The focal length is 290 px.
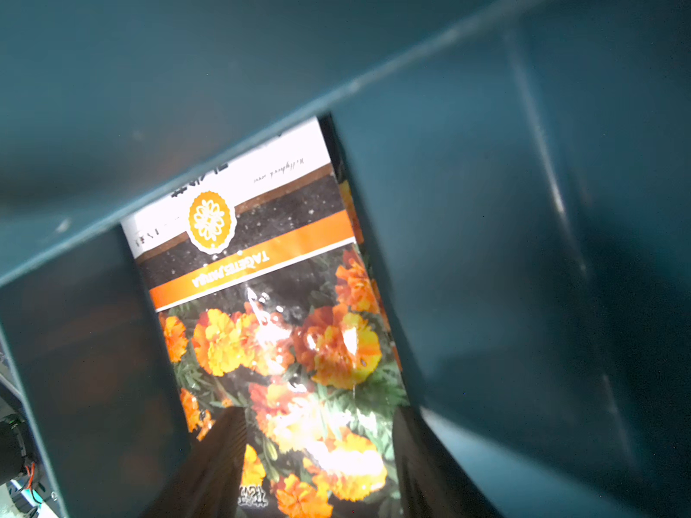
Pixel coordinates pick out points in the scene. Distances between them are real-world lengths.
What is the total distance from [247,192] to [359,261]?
0.05 meters

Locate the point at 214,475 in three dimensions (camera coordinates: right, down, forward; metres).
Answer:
(-0.030, 0.046, 0.065)

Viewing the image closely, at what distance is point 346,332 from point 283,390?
3.8cm

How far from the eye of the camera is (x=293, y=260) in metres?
0.11

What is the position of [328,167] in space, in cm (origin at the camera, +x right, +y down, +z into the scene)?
(-0.7, -3.1, 10.5)

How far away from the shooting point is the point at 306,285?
0.372 ft

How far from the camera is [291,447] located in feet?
0.40

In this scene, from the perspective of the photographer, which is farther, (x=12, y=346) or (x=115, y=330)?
(x=115, y=330)

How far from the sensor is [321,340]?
115 millimetres

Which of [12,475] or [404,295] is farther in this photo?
[12,475]

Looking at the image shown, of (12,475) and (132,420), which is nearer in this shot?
(132,420)

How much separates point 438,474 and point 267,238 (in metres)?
0.09

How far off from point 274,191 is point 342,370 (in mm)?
70

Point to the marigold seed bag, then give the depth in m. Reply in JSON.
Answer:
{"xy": [269, 323], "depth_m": 0.120}

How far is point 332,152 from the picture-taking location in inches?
4.23

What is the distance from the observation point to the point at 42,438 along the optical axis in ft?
0.31

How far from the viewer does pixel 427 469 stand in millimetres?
71

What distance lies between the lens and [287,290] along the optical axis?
0.12 m
